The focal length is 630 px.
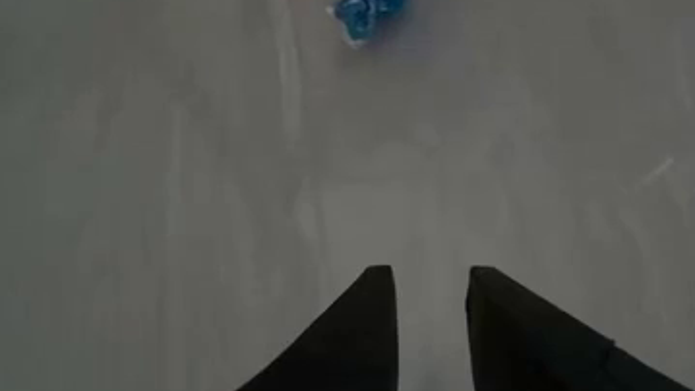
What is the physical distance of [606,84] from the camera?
0.153 metres

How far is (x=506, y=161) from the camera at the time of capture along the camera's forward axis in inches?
5.90

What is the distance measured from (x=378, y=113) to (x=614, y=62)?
0.201 feet

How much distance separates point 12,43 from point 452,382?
0.594 ft

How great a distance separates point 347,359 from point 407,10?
0.431ft

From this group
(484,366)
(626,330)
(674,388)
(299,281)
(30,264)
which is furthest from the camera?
(30,264)

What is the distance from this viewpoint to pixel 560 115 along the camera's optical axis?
152mm

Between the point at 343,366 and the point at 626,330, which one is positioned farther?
the point at 626,330

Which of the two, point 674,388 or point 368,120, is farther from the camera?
point 368,120

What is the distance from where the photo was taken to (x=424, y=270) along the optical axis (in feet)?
0.465

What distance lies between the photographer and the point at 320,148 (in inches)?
6.47

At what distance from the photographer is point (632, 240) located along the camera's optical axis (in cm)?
13.3

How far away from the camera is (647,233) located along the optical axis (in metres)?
0.134

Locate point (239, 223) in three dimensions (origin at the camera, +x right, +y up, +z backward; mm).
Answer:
(-27, -7, -159)

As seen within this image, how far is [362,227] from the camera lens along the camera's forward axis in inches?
5.92

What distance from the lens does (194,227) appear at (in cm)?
16.2

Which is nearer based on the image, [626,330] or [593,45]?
[626,330]

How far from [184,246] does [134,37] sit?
0.261 ft

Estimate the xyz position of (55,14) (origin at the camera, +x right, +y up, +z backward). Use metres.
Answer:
(-0.099, 0.061, -0.216)

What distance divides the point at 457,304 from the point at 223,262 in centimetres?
5.8

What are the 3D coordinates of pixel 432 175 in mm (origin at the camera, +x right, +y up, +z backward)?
(21, 5, -153)

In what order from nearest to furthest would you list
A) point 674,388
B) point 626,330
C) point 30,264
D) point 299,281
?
point 674,388
point 626,330
point 299,281
point 30,264

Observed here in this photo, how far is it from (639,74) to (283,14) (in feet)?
0.336
